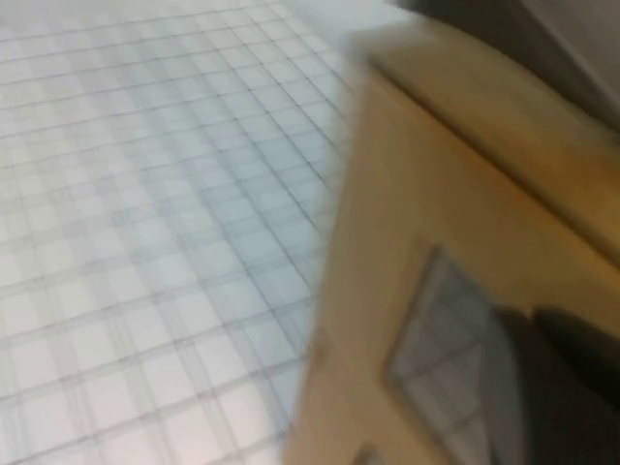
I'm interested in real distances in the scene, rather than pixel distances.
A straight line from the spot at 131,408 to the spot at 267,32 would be 62.3 centimeters long.
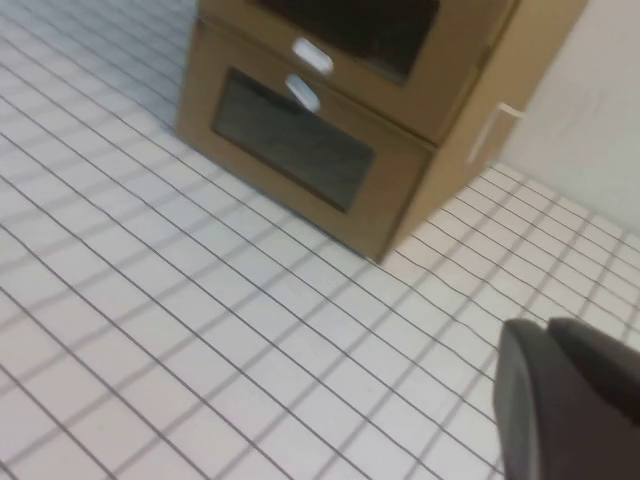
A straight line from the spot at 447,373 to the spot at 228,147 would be 31.8 centimeters long.
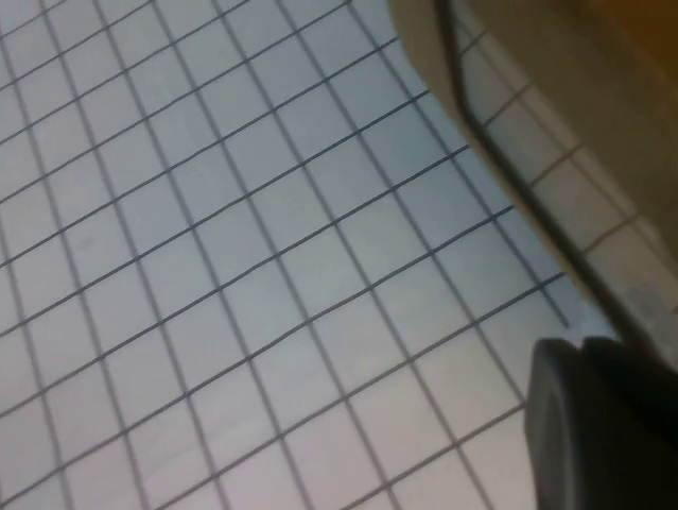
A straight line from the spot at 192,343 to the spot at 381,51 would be 23.4 centimeters long.
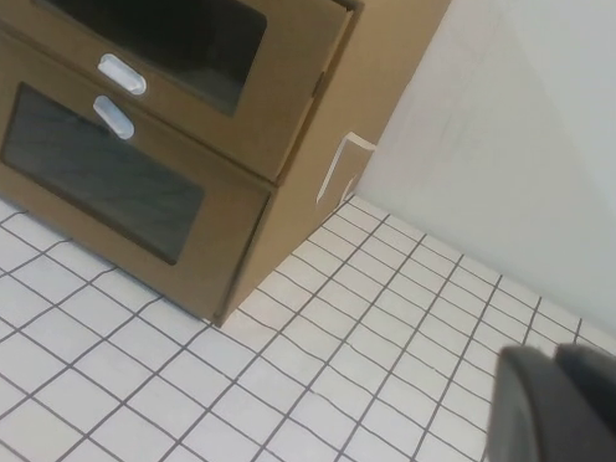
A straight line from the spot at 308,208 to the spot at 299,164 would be 14.0 centimeters long.
